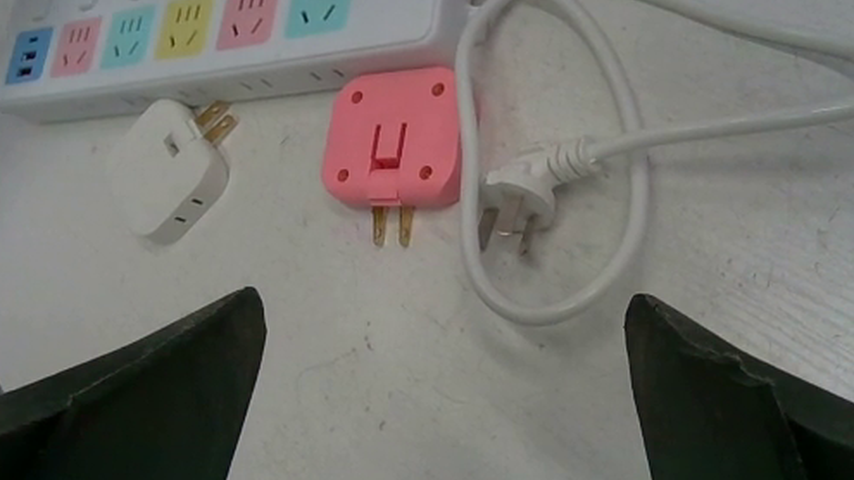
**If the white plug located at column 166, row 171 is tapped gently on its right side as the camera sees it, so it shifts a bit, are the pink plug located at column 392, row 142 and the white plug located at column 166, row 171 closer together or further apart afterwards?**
further apart

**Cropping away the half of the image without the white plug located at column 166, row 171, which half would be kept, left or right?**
left

